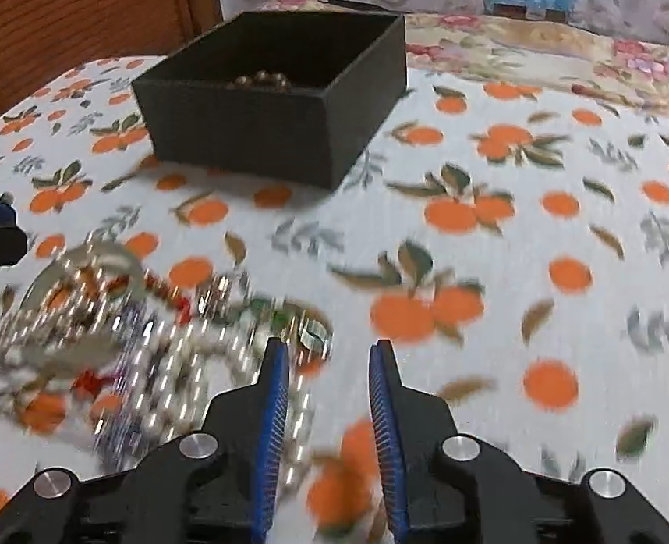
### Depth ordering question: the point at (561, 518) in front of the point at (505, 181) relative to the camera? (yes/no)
yes

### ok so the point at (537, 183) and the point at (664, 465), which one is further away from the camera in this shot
the point at (537, 183)

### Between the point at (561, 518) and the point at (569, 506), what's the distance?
0.4 cm

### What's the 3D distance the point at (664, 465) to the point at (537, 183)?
15.8 cm

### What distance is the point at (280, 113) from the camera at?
22.2 cm

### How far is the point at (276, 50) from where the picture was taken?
32.8 cm

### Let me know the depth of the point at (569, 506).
6.8 cm

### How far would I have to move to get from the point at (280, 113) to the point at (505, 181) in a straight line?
12.2 cm

